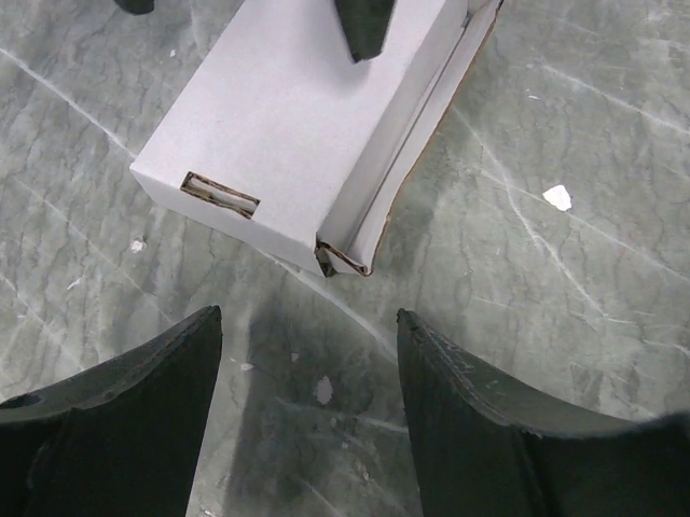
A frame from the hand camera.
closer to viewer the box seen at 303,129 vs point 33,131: The box seen at 303,129.
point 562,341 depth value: 15 cm.
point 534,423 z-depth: 6 cm.
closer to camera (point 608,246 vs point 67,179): Point 608,246.
